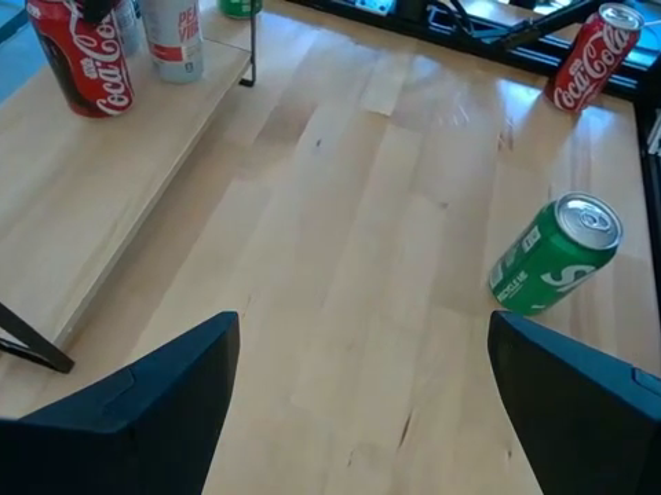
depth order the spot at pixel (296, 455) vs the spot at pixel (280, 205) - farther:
the spot at pixel (280, 205)
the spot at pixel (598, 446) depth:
6.9 cm
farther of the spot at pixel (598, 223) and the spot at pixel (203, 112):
the spot at pixel (203, 112)
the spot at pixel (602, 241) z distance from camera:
34.5 cm
